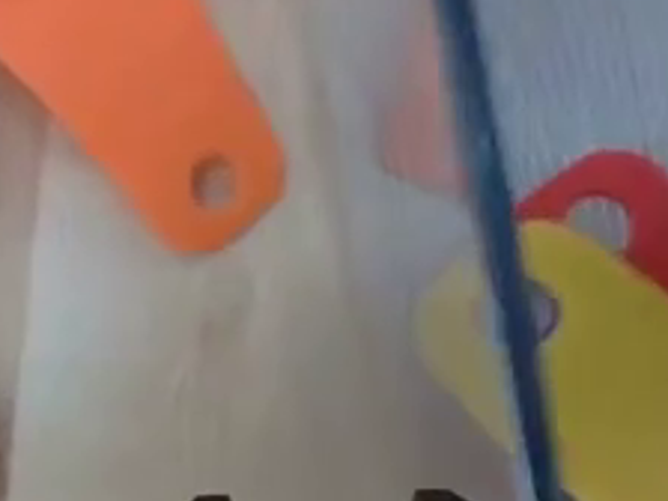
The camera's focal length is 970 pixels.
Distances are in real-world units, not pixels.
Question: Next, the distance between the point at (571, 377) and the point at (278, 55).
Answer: Approximately 3.7 inches.

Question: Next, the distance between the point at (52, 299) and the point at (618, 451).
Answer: Approximately 4.3 inches.

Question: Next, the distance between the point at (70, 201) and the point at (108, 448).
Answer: Approximately 2.0 inches.

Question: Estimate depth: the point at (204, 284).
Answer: The depth is 7.6 inches.

